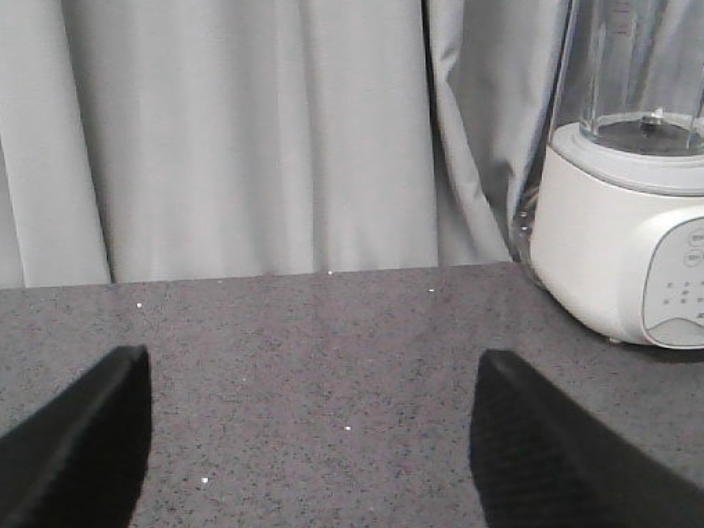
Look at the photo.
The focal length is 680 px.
The nearer to the camera, of the spot at <49, 430> and the spot at <688, 308>, is the spot at <49, 430>.
In the comparison between the spot at <638, 239> and the spot at <676, 500>, the closer to the camera is the spot at <676, 500>.
The direct distance between the spot at <49, 430> and the spot at <688, 308> works out to 62.4 cm.
In the depth comparison of the spot at <387, 527> and the spot at <359, 348>, the closer one is the spot at <387, 527>.
